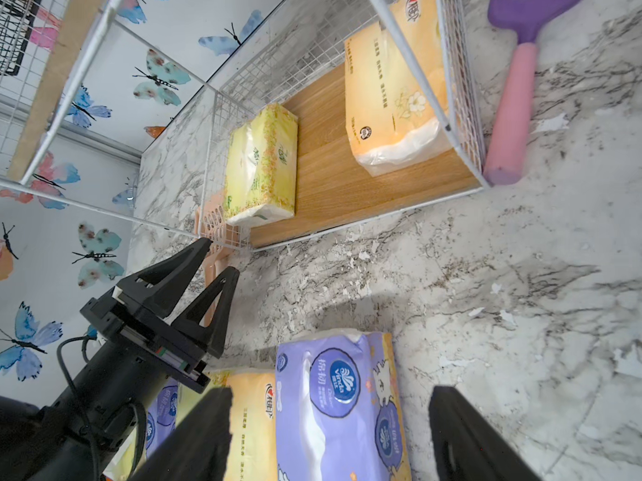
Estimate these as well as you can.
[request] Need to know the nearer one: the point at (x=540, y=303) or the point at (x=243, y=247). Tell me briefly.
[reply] the point at (x=540, y=303)
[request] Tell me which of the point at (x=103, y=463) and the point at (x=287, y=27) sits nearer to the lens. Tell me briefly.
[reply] The point at (x=103, y=463), by the look of it.
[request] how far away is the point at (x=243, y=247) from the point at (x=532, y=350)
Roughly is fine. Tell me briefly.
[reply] Best guess: 343 mm.
